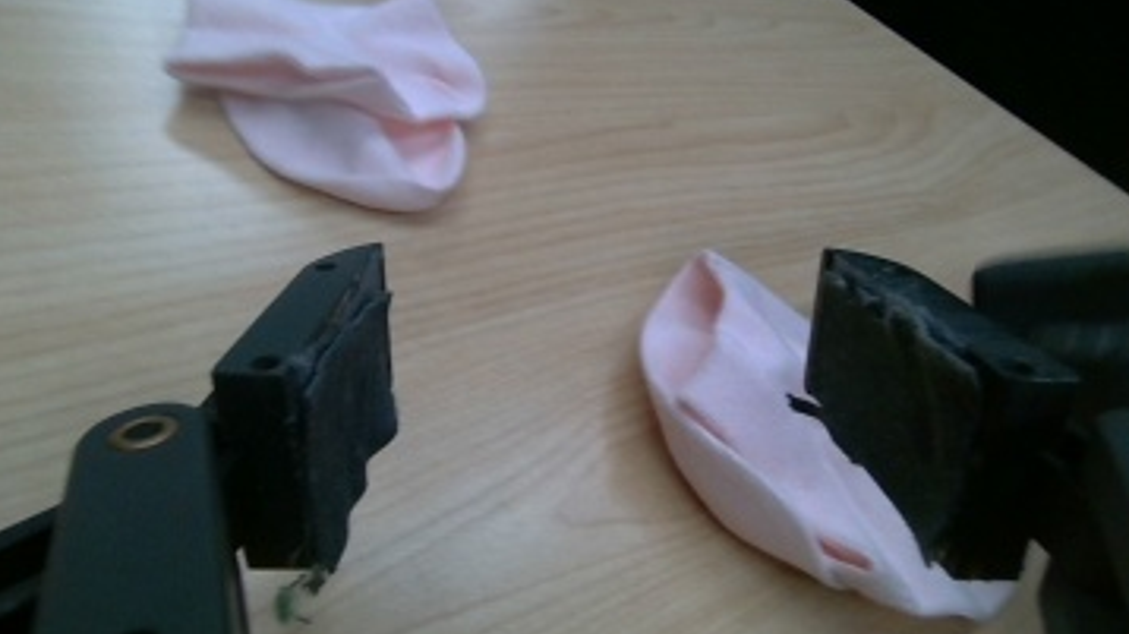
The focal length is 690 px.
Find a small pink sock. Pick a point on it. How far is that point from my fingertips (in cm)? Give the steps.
Where the fingertips would meet: at (591, 329), depth ≈ 11.4 cm
Small pink sock: at (789, 496), depth ≈ 15.1 cm
Forward = object depth - fingertip depth = 15.1 - 11.4 = 3.7 cm
Right of the fingertips ≈ 4.7 cm
Down from the fingertips ≈ 3.9 cm
Distance = √(forward² + right² + down²) = √(3.7² + 4.7² + 3.9²) = 7.1 cm
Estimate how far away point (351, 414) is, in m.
0.083
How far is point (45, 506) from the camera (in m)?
0.116
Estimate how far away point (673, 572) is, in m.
0.146
